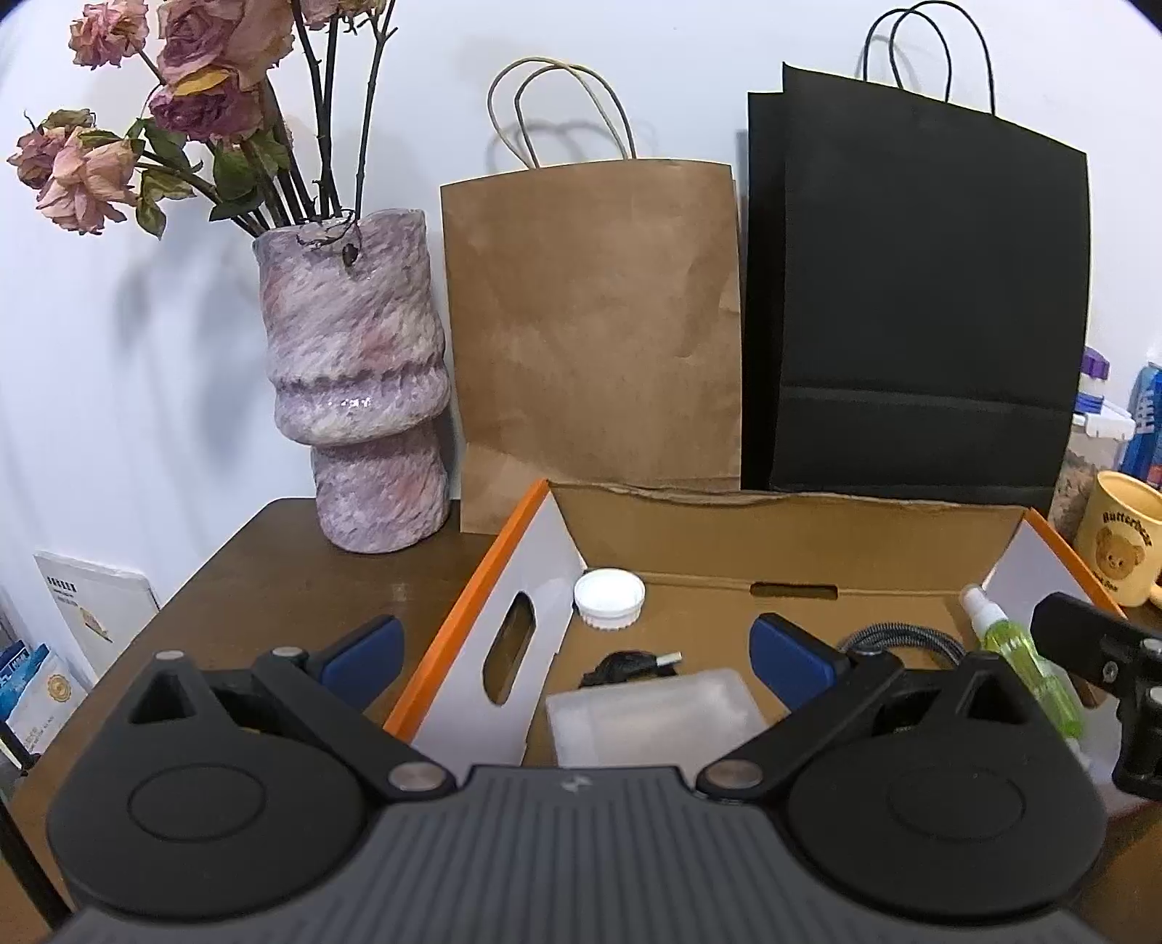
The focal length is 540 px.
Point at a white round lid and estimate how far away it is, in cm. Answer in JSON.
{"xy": [608, 597], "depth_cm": 30.9}
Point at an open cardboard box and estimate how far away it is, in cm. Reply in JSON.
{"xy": [792, 538], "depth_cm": 31.4}
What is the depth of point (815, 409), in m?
0.307
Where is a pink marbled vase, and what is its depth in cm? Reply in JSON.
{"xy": [356, 385], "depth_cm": 32.2}
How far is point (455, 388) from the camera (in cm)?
41.0
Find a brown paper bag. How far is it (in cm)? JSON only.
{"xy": [592, 327], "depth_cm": 34.7}
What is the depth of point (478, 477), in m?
0.408
